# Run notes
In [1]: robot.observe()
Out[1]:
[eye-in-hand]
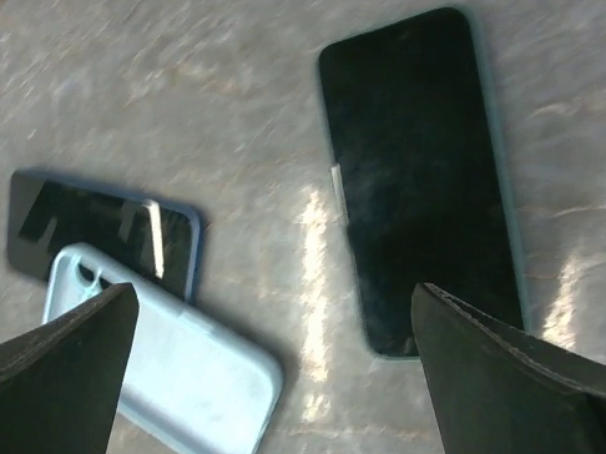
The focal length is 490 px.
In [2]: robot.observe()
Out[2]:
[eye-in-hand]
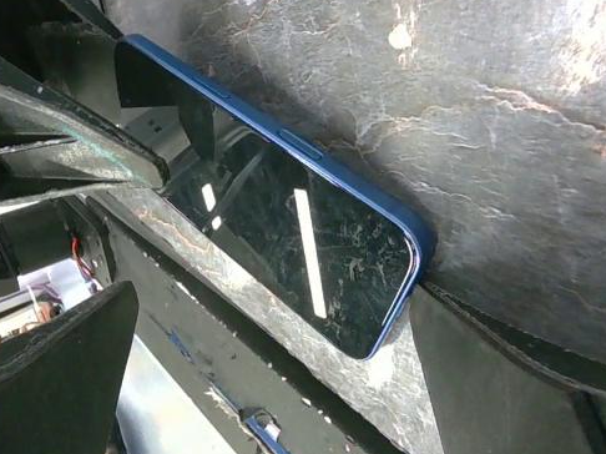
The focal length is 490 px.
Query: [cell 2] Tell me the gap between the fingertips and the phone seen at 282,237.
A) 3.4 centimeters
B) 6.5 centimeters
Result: A
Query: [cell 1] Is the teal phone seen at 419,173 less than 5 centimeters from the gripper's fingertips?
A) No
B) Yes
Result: A
